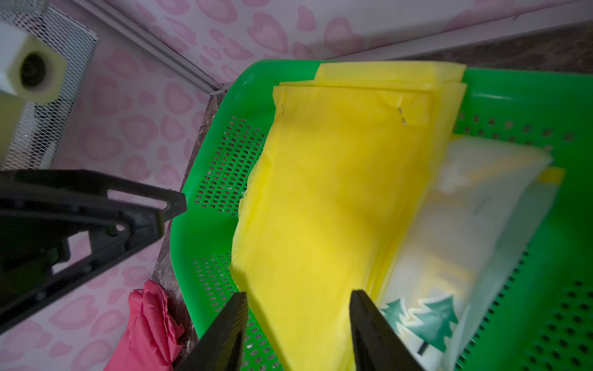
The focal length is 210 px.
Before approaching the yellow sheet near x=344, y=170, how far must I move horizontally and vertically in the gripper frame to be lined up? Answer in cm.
Move the gripper 3.7 cm to the right and 2.7 cm up.
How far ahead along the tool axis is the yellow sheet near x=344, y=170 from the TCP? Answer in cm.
Roughly 8.3 cm.
